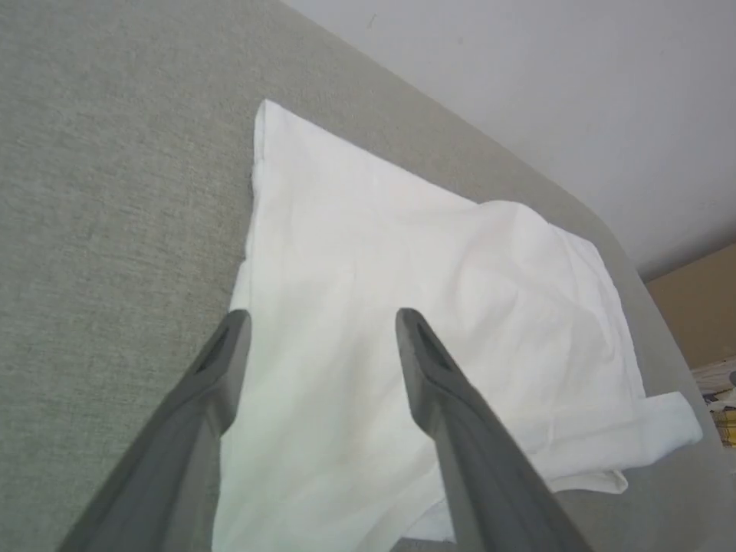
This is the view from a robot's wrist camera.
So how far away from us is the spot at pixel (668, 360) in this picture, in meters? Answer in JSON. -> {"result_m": 0.46}
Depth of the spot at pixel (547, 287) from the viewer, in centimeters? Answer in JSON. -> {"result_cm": 30}
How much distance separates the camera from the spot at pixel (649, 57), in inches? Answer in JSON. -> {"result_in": 23}
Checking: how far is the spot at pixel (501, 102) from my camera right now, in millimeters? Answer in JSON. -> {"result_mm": 640}
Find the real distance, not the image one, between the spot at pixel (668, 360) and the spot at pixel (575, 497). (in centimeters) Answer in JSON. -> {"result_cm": 30}
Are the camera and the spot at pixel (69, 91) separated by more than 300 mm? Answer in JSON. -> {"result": false}
